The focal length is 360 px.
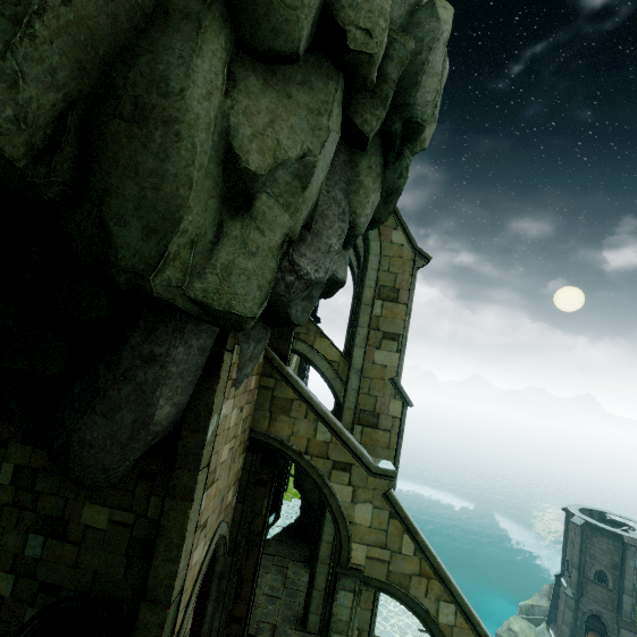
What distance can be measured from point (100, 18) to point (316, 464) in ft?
35.7

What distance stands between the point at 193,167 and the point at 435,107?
7.57 metres

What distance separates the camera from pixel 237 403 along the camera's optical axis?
9.10 meters

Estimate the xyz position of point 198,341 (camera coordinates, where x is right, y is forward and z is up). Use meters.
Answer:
(-2.35, 7.04, -0.43)

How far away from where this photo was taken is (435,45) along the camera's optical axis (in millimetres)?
8819

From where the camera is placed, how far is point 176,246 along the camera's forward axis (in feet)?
18.5

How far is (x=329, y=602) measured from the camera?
35.0ft

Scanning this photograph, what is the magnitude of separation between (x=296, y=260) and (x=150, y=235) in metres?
3.16

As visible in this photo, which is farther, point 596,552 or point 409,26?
point 596,552

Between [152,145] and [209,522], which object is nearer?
[152,145]

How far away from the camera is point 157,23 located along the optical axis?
17.4ft

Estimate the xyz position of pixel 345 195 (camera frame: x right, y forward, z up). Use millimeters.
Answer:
(664, 8948, 3054)

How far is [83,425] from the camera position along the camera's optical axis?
21.3 feet

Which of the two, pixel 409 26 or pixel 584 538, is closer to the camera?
pixel 409 26

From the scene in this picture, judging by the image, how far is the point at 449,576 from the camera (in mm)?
10529

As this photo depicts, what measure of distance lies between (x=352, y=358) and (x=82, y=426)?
418 inches

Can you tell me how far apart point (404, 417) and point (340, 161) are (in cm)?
1064

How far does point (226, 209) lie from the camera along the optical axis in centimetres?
629

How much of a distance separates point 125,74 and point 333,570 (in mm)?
12685

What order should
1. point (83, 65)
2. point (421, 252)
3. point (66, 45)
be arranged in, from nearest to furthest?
point (66, 45) < point (83, 65) < point (421, 252)

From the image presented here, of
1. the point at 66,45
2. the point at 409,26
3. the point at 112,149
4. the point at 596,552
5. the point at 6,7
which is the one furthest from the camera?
the point at 596,552

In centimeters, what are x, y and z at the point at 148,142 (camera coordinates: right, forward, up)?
(-258, 538, 267)

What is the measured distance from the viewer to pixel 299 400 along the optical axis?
37.0ft
